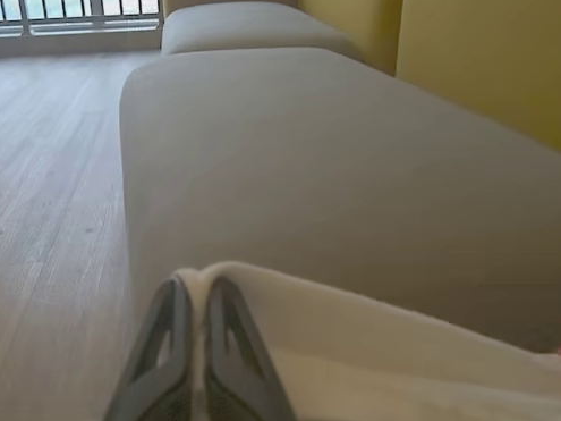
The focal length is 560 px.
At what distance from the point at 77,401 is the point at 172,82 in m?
0.591

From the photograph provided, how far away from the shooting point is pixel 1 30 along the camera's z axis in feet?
9.326

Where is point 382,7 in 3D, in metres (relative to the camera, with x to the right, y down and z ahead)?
(0.252, -0.515, 1.456)

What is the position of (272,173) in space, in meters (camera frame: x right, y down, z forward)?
(-0.011, -0.043, 0.642)

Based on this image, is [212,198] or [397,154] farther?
[397,154]

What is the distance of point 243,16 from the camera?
181.0 centimetres

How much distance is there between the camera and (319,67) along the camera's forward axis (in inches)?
44.33

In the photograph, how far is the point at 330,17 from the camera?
6.081 ft

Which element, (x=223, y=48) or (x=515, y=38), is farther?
(x=223, y=48)

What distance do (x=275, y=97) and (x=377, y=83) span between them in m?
0.204

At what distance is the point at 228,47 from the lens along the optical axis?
59.29 inches

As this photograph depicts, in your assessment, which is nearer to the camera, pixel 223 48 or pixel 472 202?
pixel 472 202

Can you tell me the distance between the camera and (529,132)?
2.993 feet

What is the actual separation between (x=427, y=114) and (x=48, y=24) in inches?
106.85

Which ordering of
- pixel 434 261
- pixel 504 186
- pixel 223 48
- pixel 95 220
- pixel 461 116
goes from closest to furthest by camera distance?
pixel 434 261, pixel 504 186, pixel 461 116, pixel 95 220, pixel 223 48

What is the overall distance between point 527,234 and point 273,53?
798mm

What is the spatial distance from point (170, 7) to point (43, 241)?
1460 millimetres

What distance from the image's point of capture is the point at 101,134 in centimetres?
173.1

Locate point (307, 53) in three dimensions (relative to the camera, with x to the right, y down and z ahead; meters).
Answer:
(0.056, -0.342, 1.234)

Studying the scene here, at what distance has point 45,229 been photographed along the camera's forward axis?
1184mm

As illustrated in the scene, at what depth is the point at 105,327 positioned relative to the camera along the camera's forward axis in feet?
2.960

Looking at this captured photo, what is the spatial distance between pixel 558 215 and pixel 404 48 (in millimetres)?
853

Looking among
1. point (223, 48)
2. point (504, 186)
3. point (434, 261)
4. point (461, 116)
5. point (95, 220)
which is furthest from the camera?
point (223, 48)
